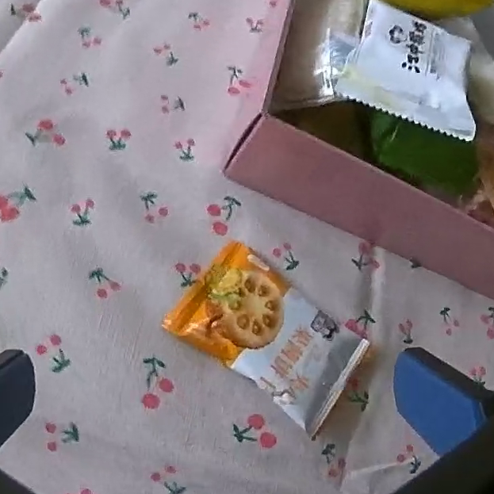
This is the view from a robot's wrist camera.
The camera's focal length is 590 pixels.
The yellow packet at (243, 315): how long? 70 millimetres.
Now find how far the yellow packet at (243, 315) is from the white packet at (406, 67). 130 millimetres.
